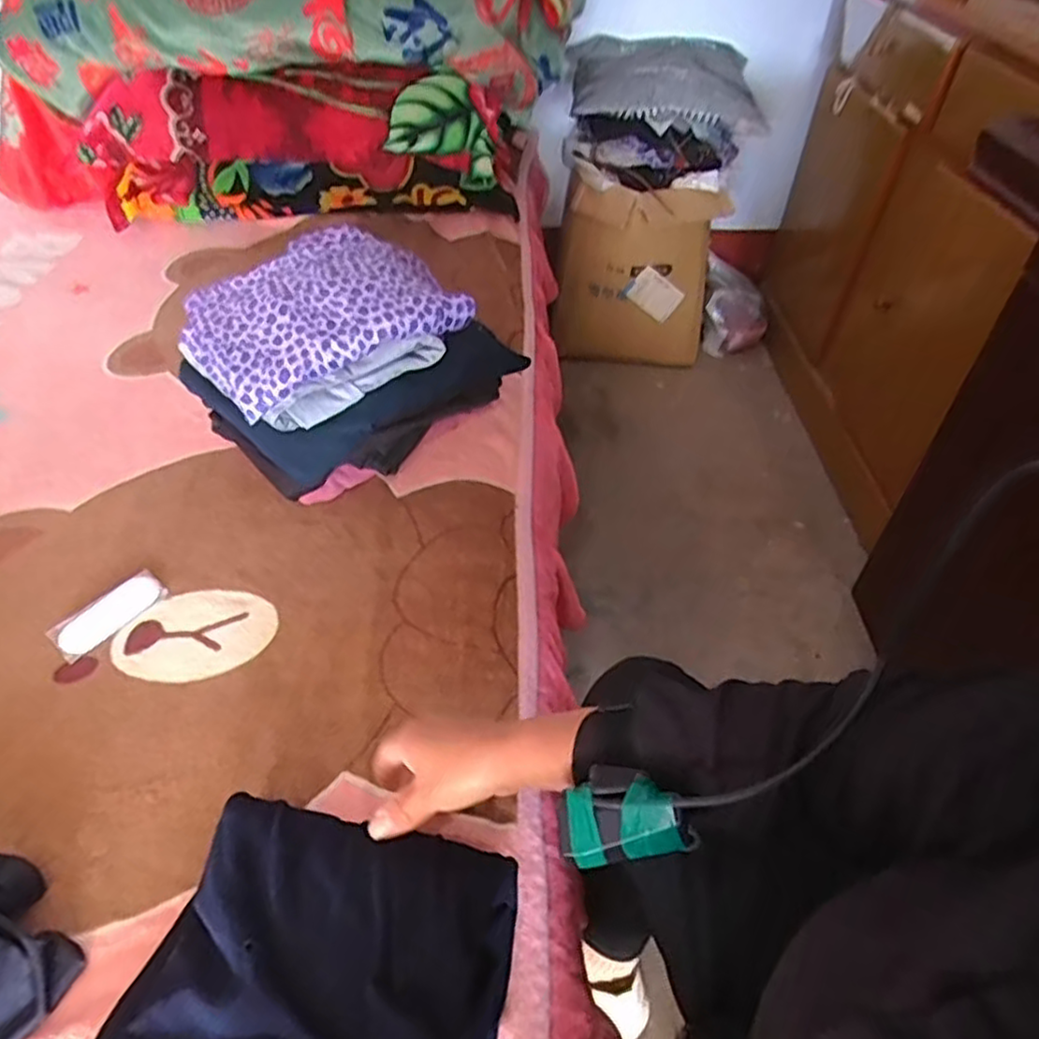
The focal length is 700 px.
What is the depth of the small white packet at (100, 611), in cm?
65.8
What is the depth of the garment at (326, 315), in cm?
73.6
